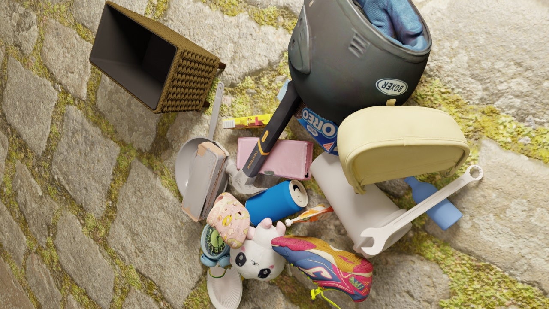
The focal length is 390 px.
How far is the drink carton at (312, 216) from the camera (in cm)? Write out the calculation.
Edges: (287, 226), (331, 206)
Actual size ≈ 10.7 cm
Size in the image = √((331 - 287)² + (226 - 206)²) = 48 px
Distance from the camera = focal length · actual size / size in the image = 390 · 10.7 / 48 = 86.9 cm
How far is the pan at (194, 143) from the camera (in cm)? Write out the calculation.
Edges: (218, 84), (221, 193)
Actual size ≈ 30.0 cm
Size in the image = √((221 - 218)² + (193 - 84)²) = 109 px
Distance from the camera = focal length · actual size / size in the image = 390 · 30.0 / 109 = 107.3 cm
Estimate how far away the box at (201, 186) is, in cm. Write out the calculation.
Edges: (214, 143), (195, 221)
Actual size ≈ 20.9 cm
Size in the image = √((214 - 195)² + (221 - 143)²) = 80 px
Distance from the camera = focal length · actual size / size in the image = 390 · 20.9 / 80 = 101.9 cm
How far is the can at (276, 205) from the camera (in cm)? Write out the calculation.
Edges: (249, 215), (305, 190)
Actual size ≈ 14.9 cm
Size in the image = √((305 - 249)² + (215 - 190)²) = 61 px
Distance from the camera = focal length · actual size / size in the image = 390 · 14.9 / 61 = 95.3 cm
